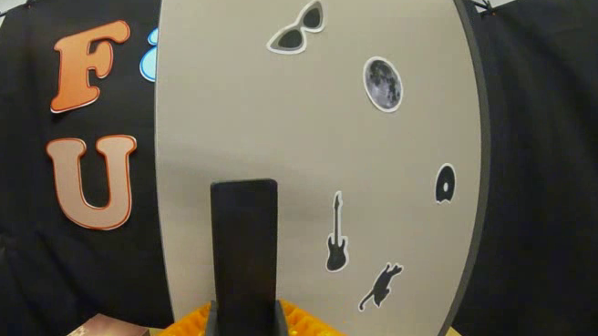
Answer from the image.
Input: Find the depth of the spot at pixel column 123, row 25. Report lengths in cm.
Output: 64.1 cm
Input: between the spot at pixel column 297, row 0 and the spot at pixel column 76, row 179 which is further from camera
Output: the spot at pixel column 76, row 179
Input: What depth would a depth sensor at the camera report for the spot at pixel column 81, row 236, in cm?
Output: 62.9 cm
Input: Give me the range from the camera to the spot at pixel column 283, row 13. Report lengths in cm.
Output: 14.9 cm
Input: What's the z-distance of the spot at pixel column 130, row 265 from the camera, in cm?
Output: 65.2 cm
